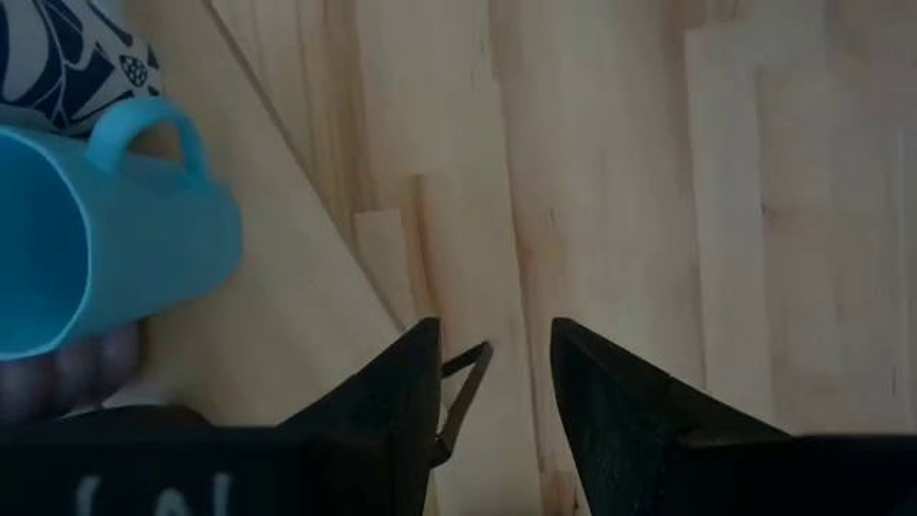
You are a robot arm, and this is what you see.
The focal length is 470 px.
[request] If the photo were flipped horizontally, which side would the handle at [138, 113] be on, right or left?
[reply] right
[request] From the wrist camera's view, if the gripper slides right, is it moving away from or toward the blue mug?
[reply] away from
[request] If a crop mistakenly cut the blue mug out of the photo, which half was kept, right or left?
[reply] right
